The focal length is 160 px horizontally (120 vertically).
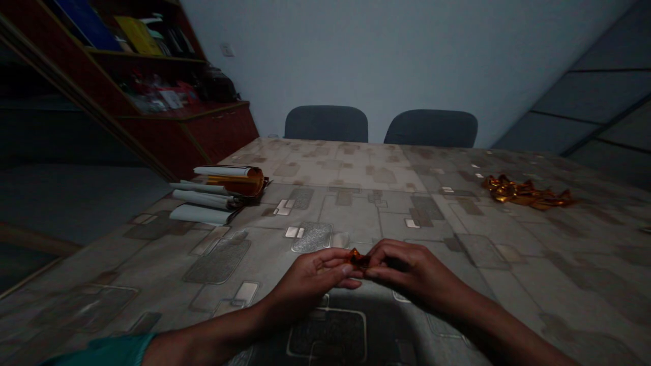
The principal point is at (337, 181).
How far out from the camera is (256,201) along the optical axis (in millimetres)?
364

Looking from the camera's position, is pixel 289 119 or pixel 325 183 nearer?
pixel 325 183

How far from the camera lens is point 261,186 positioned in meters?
0.392

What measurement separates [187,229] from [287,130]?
640 millimetres

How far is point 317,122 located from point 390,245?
71.0cm

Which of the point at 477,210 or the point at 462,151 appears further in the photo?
the point at 462,151

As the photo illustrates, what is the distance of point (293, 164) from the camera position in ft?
1.751

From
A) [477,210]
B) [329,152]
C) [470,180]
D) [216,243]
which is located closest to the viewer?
[216,243]

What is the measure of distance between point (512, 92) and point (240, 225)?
2396 mm

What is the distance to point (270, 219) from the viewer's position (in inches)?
13.16

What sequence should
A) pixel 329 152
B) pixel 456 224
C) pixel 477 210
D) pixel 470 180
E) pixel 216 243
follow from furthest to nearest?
pixel 329 152, pixel 470 180, pixel 477 210, pixel 456 224, pixel 216 243

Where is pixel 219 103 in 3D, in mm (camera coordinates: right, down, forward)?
(-1085, -948, 1468)

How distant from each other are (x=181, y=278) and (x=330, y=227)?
0.789 feet

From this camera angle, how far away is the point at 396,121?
743 millimetres

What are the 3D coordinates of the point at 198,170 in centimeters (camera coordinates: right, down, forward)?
(-32.6, -3.2, 37.5)

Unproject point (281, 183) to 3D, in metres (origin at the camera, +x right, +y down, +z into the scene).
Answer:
(-0.155, 0.011, 0.440)

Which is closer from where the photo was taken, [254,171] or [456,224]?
[456,224]

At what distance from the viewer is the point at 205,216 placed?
0.328 m

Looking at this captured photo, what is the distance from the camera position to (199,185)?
30.6cm

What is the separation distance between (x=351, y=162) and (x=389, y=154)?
177mm

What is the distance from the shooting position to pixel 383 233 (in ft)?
1.024

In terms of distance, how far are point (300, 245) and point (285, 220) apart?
0.078 m

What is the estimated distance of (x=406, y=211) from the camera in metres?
0.366
